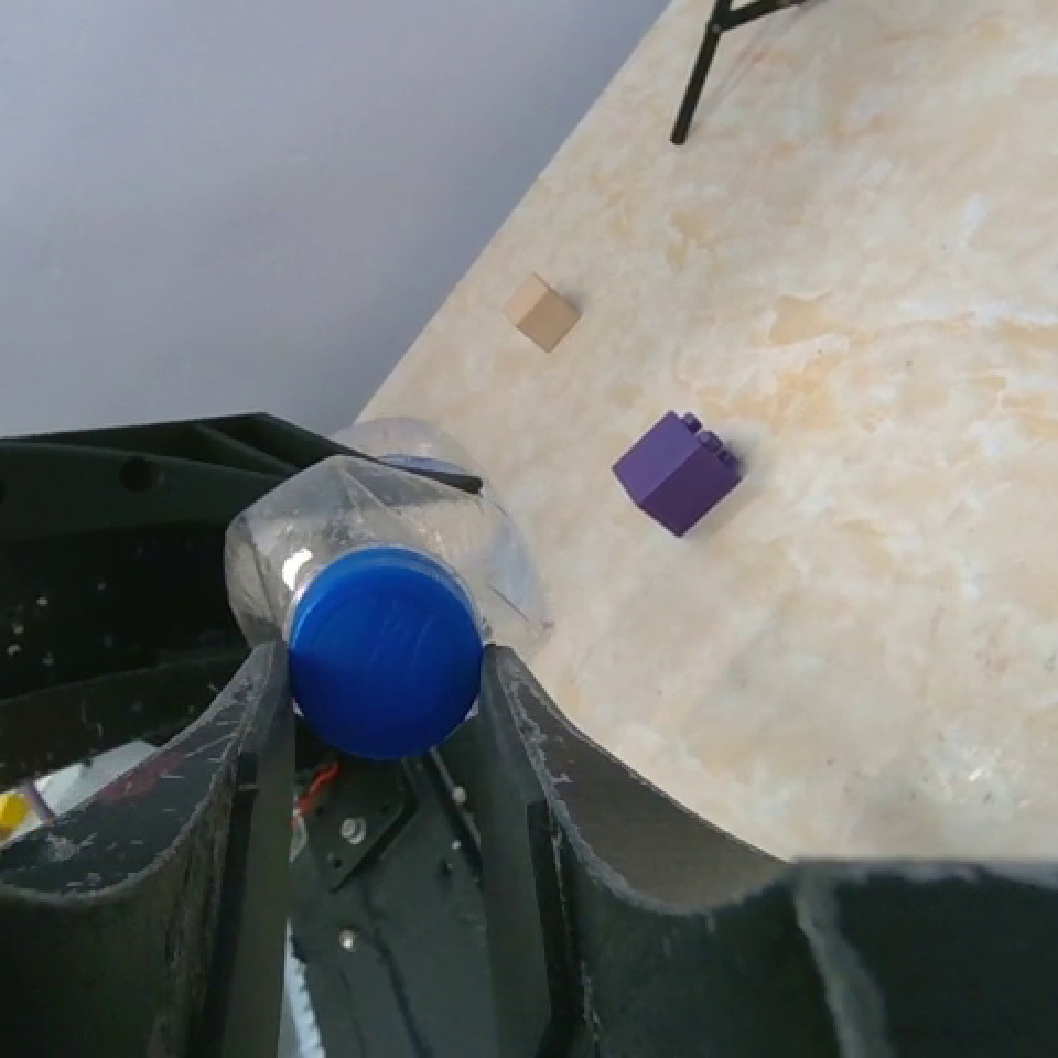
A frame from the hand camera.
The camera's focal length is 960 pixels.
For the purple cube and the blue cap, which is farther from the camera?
purple cube
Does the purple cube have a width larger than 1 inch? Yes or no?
yes
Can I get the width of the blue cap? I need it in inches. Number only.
1.1
